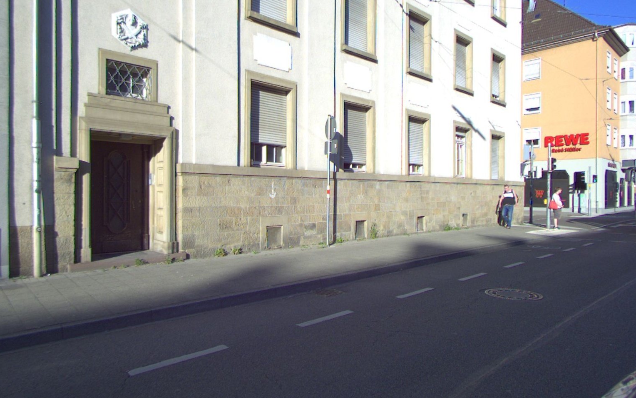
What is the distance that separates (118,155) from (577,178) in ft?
117

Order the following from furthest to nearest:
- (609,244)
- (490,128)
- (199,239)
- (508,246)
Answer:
1. (490,128)
2. (609,244)
3. (508,246)
4. (199,239)

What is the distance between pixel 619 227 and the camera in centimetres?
1927

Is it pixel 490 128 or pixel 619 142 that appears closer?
pixel 490 128

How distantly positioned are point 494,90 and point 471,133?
3.24 m

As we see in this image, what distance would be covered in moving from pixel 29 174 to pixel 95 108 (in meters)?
1.54

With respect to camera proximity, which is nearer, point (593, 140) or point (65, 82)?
point (65, 82)

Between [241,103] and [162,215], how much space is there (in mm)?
2955

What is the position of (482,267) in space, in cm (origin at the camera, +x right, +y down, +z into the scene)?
(331, 133, 871)

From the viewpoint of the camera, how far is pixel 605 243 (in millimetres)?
13177

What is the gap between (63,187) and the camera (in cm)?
650

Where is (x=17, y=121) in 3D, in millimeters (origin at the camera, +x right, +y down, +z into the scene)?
(-4684, -1152, 6046)

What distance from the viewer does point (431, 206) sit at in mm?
14740

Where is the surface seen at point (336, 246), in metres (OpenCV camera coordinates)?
(0.46, 1.12, 10.34)

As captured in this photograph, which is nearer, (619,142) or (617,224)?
(617,224)

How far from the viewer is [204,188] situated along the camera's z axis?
840 cm

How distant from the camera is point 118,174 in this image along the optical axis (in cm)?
786

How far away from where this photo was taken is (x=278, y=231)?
32.9 feet

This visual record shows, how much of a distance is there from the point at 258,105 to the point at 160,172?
2870 millimetres

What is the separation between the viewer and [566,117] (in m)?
34.5

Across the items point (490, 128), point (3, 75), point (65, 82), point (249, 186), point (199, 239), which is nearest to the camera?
point (3, 75)

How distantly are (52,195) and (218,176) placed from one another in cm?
315

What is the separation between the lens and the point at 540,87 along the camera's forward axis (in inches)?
1408
